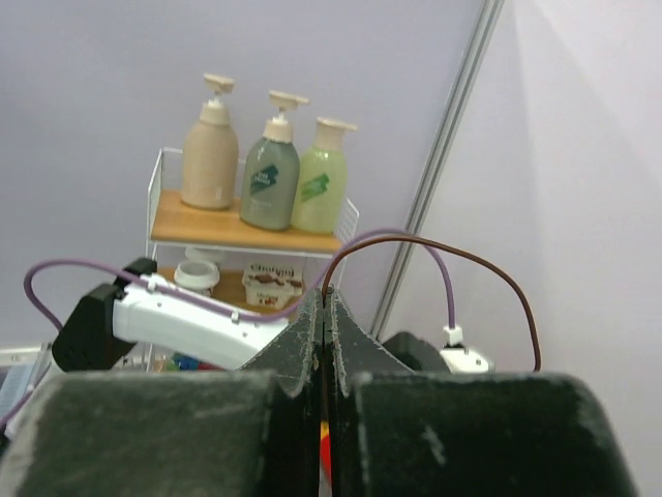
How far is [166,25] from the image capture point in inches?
25.72

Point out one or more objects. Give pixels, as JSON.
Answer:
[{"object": "thin cable", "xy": [414, 238]}]

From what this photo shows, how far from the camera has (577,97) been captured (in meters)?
0.648

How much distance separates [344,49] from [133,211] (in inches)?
20.25

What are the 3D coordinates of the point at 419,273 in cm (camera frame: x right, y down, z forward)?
(22.7, 6.2, 101.7)

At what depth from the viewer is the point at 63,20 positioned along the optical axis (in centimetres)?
61.0

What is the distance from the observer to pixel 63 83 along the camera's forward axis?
64.8 cm

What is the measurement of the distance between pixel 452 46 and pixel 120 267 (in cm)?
82.9

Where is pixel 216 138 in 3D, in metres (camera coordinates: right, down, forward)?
(-0.174, -0.171, 0.624)

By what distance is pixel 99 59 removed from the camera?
64.7 centimetres

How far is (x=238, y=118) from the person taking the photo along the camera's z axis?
2.511ft

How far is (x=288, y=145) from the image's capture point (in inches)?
23.96

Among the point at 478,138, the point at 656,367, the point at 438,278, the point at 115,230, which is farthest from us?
the point at 438,278

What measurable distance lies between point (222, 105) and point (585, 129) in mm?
572

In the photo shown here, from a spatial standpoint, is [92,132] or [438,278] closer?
[92,132]

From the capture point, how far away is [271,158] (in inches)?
23.65

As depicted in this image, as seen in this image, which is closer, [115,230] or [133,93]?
[133,93]

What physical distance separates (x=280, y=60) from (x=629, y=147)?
58.1 centimetres
